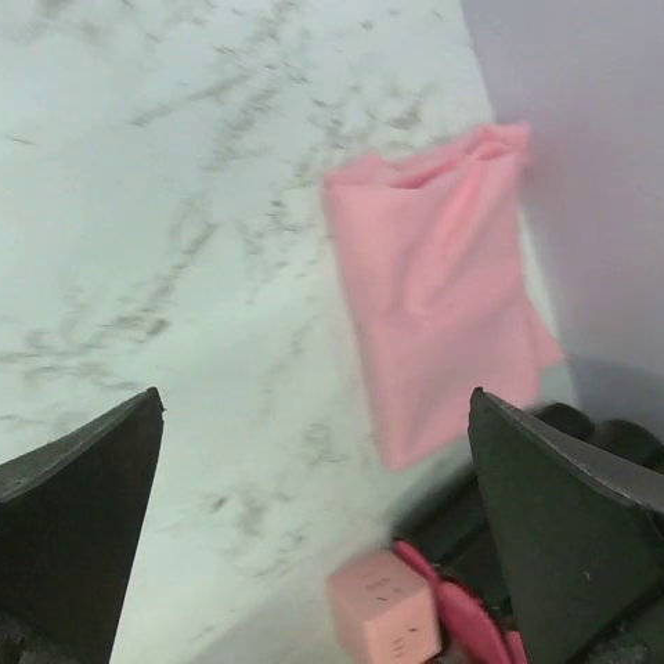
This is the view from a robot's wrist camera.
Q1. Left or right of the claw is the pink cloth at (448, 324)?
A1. right

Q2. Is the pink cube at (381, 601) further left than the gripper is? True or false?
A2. false

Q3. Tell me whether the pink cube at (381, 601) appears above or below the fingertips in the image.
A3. below

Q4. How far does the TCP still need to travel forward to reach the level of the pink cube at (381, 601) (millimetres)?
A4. 23 mm

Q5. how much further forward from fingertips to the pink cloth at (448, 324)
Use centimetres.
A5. 19.6 cm

